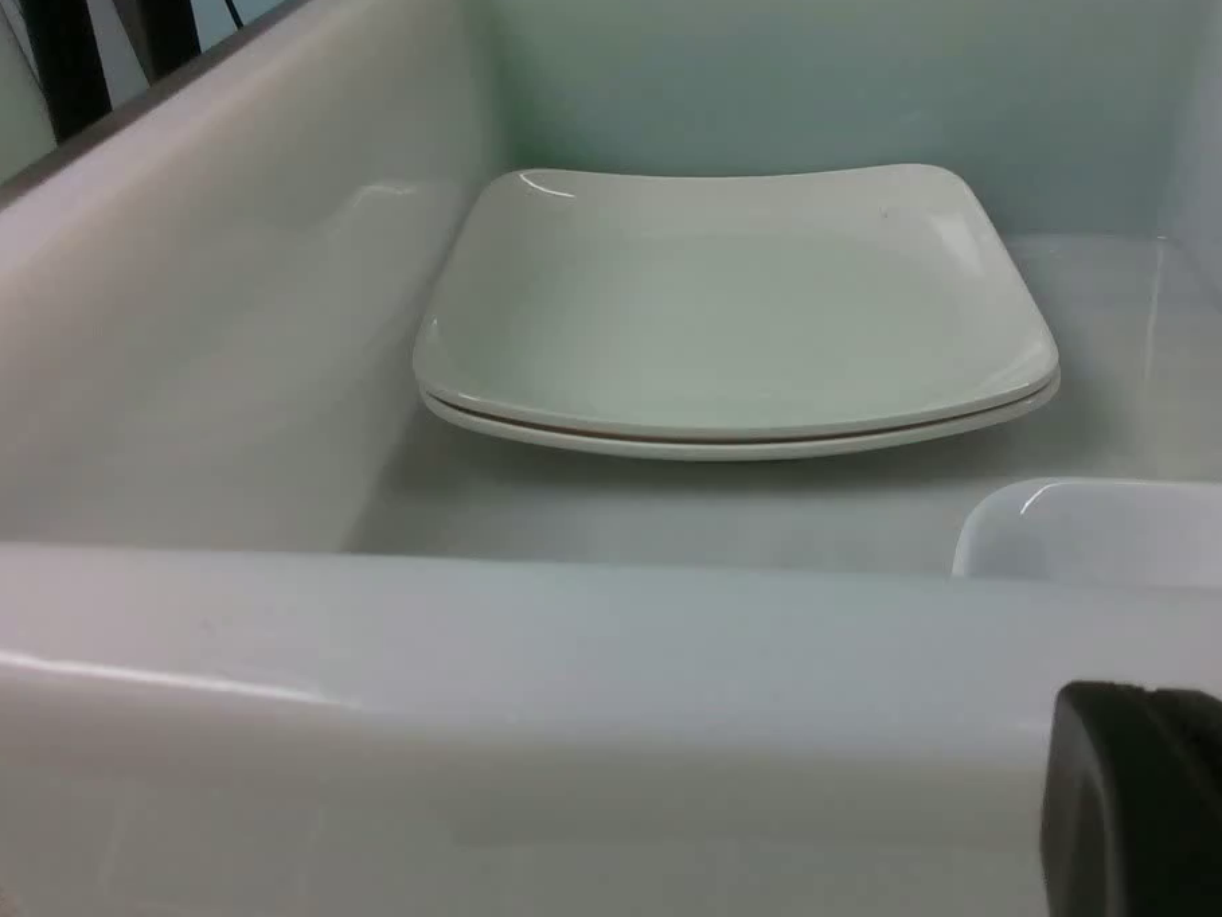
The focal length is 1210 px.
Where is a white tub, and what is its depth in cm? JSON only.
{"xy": [668, 706], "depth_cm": 13.3}
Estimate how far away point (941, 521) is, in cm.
40.5
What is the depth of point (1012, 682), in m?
0.134
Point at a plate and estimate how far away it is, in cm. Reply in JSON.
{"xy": [795, 307], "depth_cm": 49.9}
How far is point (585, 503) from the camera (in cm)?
41.6
